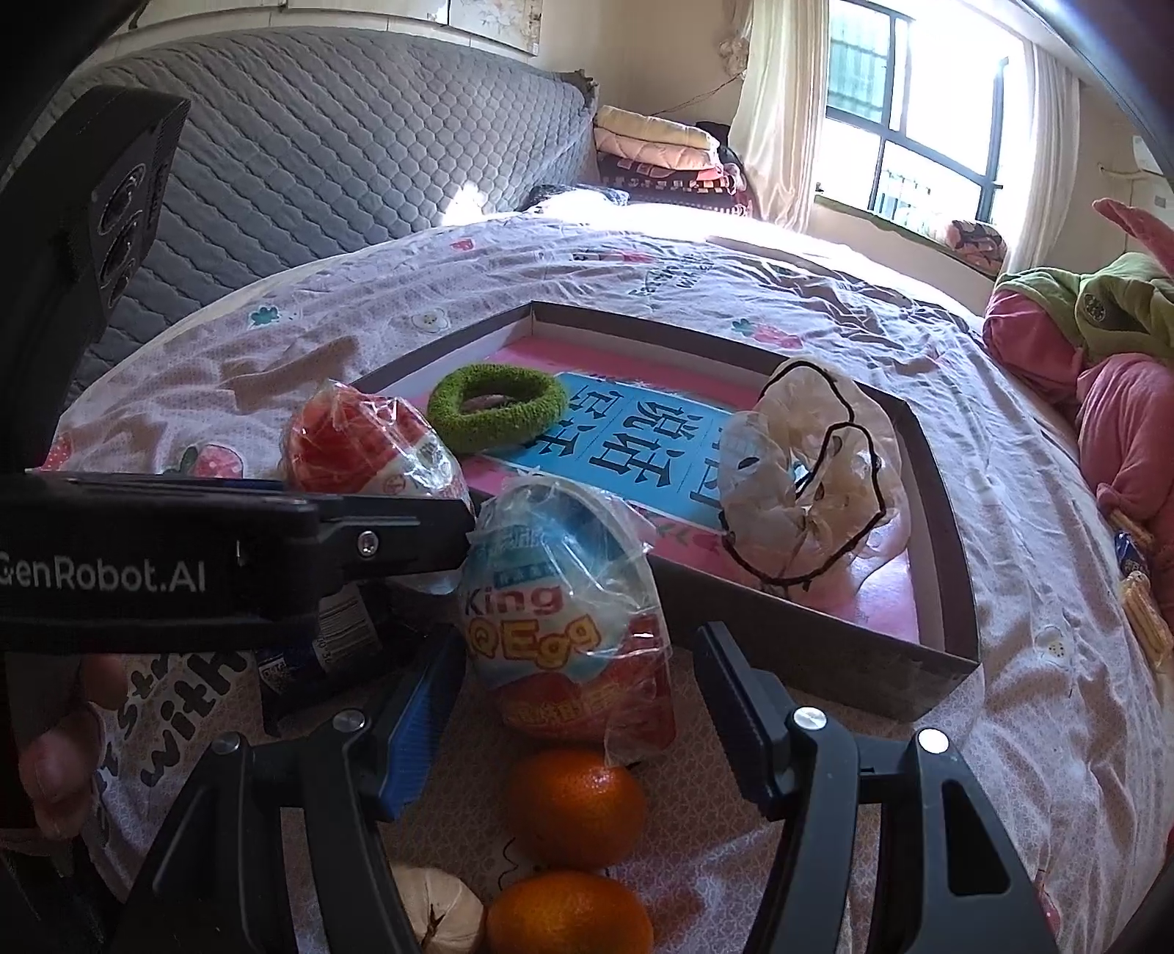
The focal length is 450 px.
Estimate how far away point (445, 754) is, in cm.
12.0
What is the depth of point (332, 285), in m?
0.45
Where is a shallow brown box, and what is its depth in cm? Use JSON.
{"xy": [946, 557], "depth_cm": 14.8}
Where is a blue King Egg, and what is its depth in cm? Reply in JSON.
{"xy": [565, 601], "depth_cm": 9.4}
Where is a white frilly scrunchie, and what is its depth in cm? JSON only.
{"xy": [807, 483], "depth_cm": 16.7}
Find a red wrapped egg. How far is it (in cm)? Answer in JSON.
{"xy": [366, 448], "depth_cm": 11.0}
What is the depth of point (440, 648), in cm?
10.1
